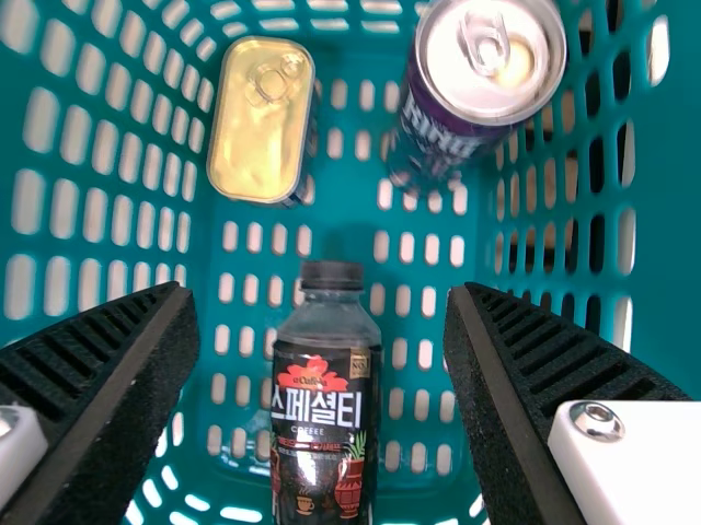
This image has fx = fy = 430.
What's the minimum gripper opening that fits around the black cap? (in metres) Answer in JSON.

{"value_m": 0.017}

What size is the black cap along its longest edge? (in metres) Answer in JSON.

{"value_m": 0.036}

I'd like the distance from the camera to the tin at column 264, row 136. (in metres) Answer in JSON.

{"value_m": 0.263}

